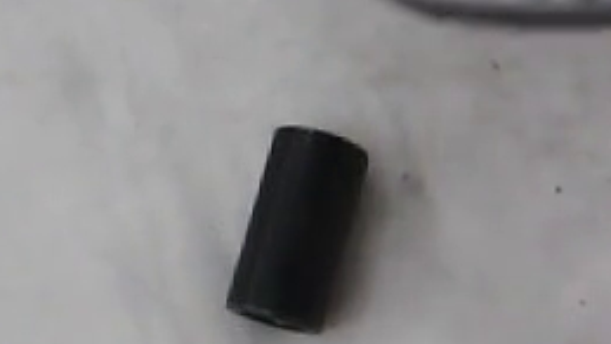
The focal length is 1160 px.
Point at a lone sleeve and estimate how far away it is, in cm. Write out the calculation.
Position in the image: (298, 225)
Opposite edges: (274, 327), (323, 133)
Apparent span = √((323 − 274)² + (327 − 133)²) = 200 px
Actual span ≈ 3.5 cm
Distance from the camera = focal length × actual span ÷ apparent span = 1160 × 3.5 ÷ 200 = 20.3 cm
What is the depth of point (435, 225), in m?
0.21
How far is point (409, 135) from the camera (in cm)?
21.5
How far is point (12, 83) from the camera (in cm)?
21.4
